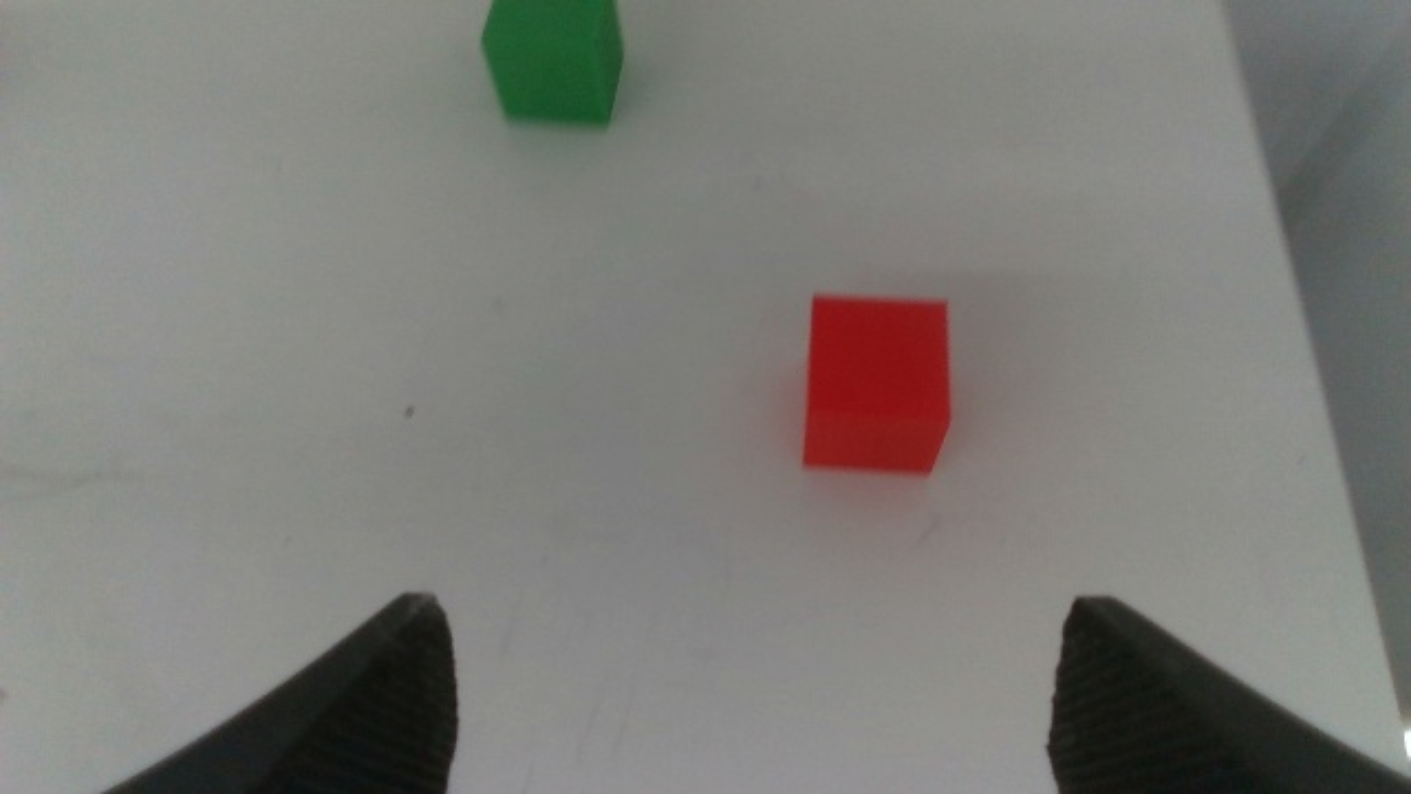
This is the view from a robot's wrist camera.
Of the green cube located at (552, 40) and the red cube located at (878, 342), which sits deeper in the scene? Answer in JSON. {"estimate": "green cube"}
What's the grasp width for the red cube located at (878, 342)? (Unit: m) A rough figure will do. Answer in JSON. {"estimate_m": 0.05}
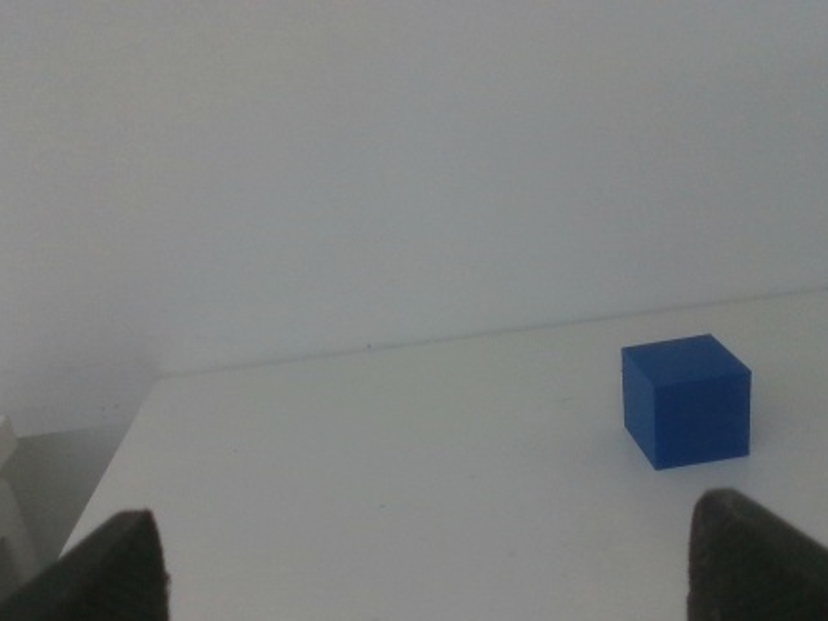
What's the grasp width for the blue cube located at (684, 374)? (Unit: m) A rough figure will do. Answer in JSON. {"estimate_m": 0.06}
